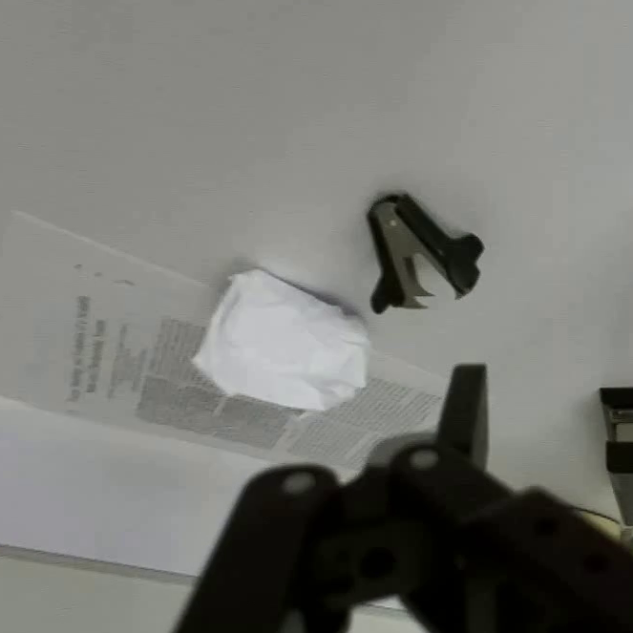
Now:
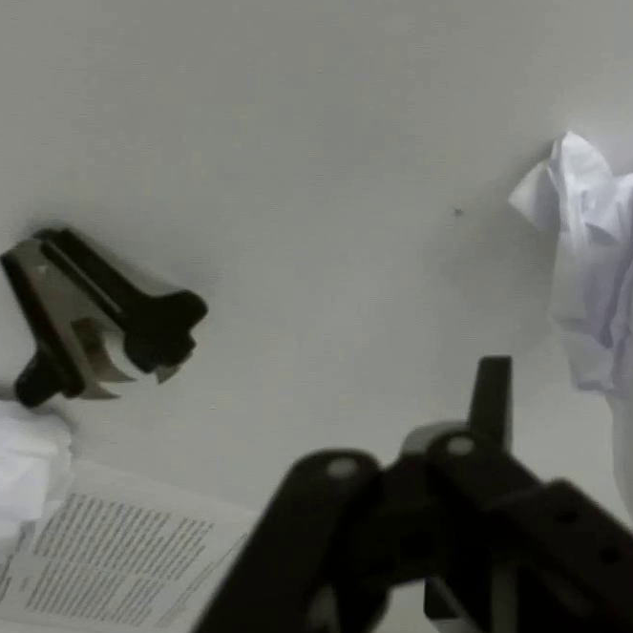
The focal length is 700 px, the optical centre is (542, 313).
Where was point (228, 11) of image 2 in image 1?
[551, 62]
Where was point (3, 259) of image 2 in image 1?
[368, 216]
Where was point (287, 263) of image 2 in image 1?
[545, 217]
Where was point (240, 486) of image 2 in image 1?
hidden
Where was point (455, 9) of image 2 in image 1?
out of view
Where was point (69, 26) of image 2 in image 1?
[446, 72]
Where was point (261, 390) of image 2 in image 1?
[501, 303]
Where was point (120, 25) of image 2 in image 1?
[479, 71]
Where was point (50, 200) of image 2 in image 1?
[398, 176]
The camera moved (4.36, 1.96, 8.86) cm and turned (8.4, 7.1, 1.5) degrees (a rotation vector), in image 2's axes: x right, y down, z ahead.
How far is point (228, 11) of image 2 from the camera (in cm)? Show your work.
In image 1: (551, 62)
Lens distortion: small
With the camera's turn undone = (551, 62) rotated by (-8.4, -7.1, -1.5) degrees = (460, 173)
Disparity in x = 460 - 228 = 232 px
Pixels from centre = 460 - 542 = -82 px
Depth = (focal length * move right - pixels from centre * move ahead) / disparity = (700 * 4.36 - (-82) * 8.86) / 232 = (3052 - (-726.52)) / 232 = 3778.52 / 232 = 16.3 cm
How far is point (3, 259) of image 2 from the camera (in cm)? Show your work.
In image 1: (368, 216)
Lens distortion: small
With the camera's turn undone = (368, 216) rotated by (-8.4, -7.1, -1.5) degrees = (273, 323)
Disparity in x = 273 - 3 = 270 px
Pixels from centre = 273 - 542 = -269 px
Depth = (focal length * move right - pixels from centre * move ahead) / disparity = (700 * 4.36 - (-269) * 8.86) / 270 = (3052 - (-2383.34)) / 270 = 5435.34 / 270 = 20.1 cm
